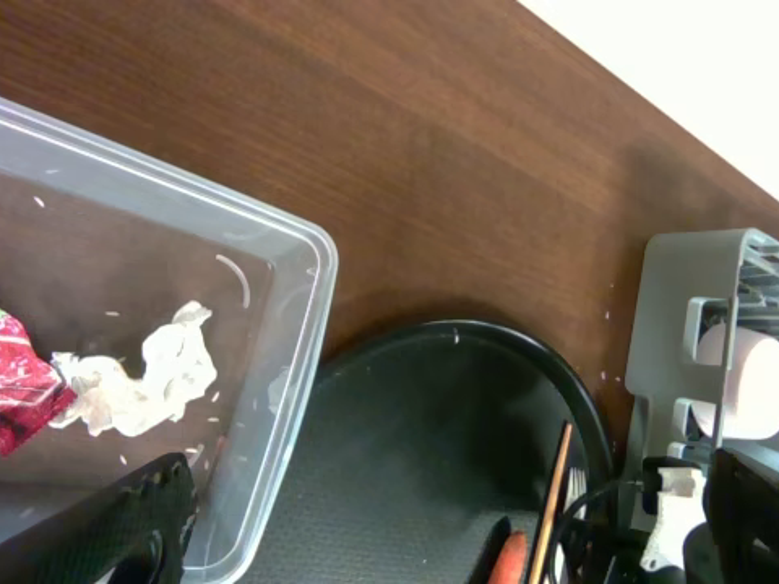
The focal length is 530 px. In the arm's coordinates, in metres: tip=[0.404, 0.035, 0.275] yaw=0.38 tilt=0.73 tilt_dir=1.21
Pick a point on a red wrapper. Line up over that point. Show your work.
Red wrapper: pixel (0, 388)
Where the gripper would land: (225, 364)
Error right in the image ≈ -0.110 m
Error up in the image ≈ -0.008 m
Image right, in the arm's axes = (cos(yaw), sin(yaw)) = (cos(0.38), sin(0.38)) = (0.929, 0.371)
Image up, in the arm's axes = (-sin(yaw), cos(yaw)) = (-0.371, 0.929)
Move = error right × image right + error up × image up = -0.110 × (0.929, 0.371) + (-0.008) × (-0.371, 0.929) = (-0.099, -0.048) m
Goal = tip + move = (0.404, 0.035) + (-0.099, -0.048) = (0.305, -0.013) m
Length of the move = √((-0.099)² + (-0.048)²) = 0.110 m
Lined up already (within 0.02 m)? 0.110 ≥ 0.02, so no
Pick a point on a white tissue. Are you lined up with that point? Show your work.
White tissue: pixel (122, 403)
Where the gripper would land: (225, 364)
Error right in the image ≈ -0.056 m
Error up in the image ≈ -0.019 m
Image right, in the arm's axes = (cos(yaw), sin(yaw)) = (cos(0.38), sin(0.38)) = (0.929, 0.371)
Image up, in the arm's axes = (-sin(yaw), cos(yaw)) = (-0.371, 0.929)
Move = error right × image right + error up × image up = -0.056 × (0.929, 0.371) + (-0.019) × (-0.371, 0.929) = (-0.045, -0.038) m
Goal = tip + move = (0.404, 0.035) + (-0.045, -0.038) = (0.359, -0.003) m
Length of the move = √((-0.045)² + (-0.038)²) = 0.059 m
Lined up (within 0.02 m)? 0.059 ≥ 0.02, so no
